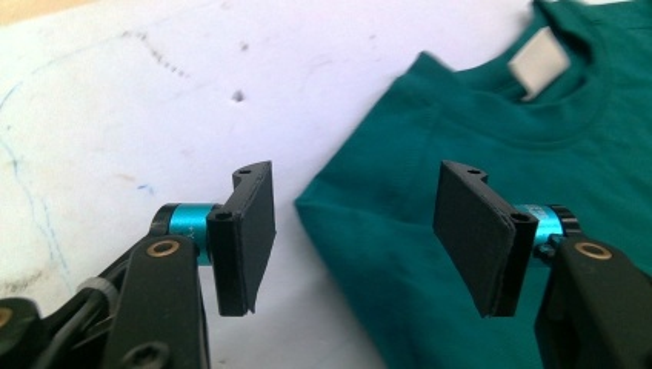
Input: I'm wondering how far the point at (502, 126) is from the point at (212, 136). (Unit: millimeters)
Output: 136
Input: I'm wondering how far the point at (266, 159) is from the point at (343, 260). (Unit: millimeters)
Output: 55
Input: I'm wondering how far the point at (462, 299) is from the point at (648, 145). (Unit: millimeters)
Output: 143
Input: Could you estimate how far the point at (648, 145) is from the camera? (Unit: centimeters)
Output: 16.9
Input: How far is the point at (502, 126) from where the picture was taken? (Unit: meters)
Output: 0.160
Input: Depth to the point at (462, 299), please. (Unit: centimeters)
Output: 11.2
